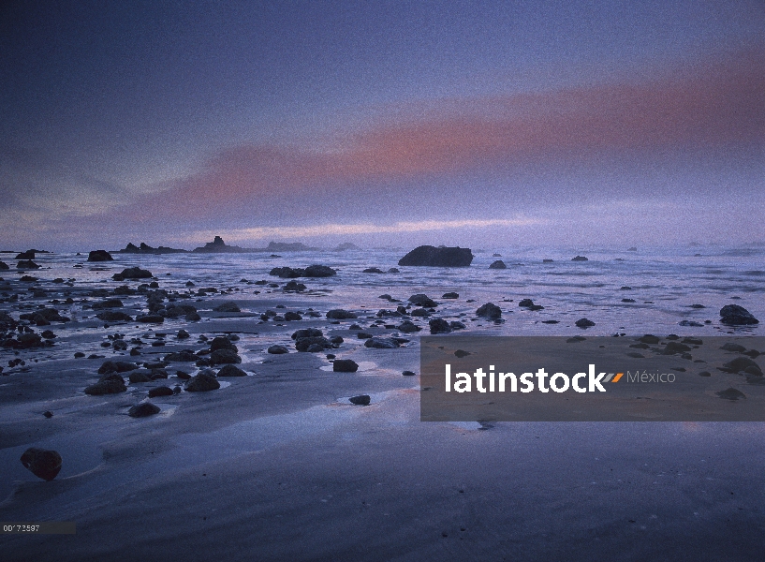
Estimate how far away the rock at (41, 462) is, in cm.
365.2
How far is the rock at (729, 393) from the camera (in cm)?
571.5
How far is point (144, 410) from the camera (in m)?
4.945
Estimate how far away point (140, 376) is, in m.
6.168
